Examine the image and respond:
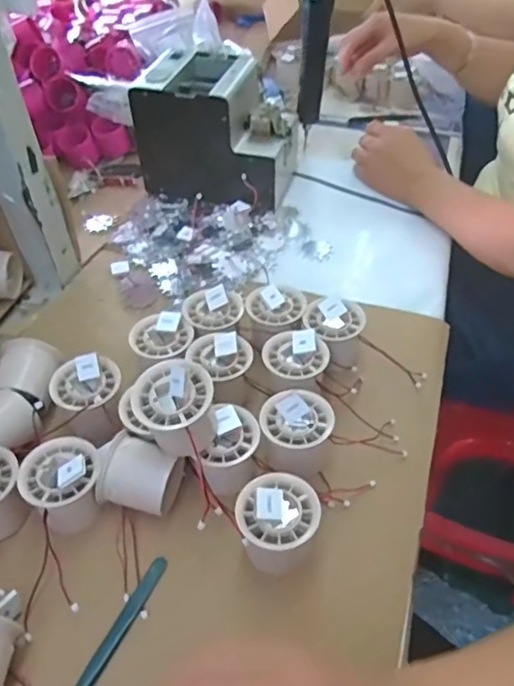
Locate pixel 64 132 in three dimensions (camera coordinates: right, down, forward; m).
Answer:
(-0.285, -0.311, 0.842)

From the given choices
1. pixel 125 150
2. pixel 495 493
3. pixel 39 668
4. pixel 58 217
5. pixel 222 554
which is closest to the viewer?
pixel 39 668

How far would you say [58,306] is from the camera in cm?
61.8

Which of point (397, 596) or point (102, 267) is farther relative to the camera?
point (102, 267)

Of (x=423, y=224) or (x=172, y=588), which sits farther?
(x=423, y=224)

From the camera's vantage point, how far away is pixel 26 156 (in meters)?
0.539

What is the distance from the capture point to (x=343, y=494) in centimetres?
43.3

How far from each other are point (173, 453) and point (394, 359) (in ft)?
0.751

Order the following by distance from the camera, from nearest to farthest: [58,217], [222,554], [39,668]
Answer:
[39,668] < [222,554] < [58,217]

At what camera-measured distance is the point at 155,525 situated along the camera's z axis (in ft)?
1.384

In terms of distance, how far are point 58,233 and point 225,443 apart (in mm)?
325

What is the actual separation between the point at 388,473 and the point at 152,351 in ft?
0.734

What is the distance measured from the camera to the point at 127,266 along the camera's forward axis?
647 millimetres

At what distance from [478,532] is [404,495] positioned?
2.239 feet

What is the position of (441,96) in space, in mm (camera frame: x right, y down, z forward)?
(323, -431, 989)

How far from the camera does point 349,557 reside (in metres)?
0.404

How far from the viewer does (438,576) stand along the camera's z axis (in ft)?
3.677

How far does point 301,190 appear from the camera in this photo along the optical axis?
77.3cm

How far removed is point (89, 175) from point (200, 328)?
16.10 inches

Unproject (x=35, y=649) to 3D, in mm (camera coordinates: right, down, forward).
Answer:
(-142, 197, 360)

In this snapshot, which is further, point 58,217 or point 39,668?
point 58,217

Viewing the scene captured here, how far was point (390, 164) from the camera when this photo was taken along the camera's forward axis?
73.2 centimetres

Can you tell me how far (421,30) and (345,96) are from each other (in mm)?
221
